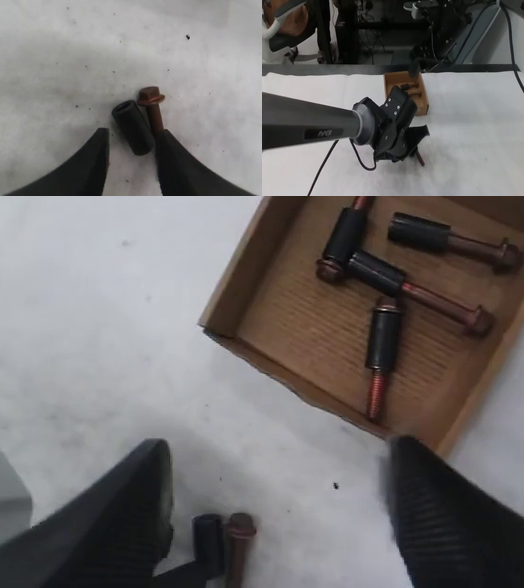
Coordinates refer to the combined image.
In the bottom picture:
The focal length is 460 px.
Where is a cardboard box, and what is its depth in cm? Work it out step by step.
Pixel: (253, 242)
Edges: (256, 210), (514, 340)
Size in the image = sqrt((514 - 256)^2 + (340 - 210)^2) = 289 px
Physical size: about 16.0 cm
Distance from the camera = focal length * physical size / size in the image = 460 * 16.0 / 289 = 25.5 cm
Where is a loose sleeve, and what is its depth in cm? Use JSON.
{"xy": [206, 542], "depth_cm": 28.2}
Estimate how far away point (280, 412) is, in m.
0.300
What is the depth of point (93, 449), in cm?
31.7
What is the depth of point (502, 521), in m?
0.079
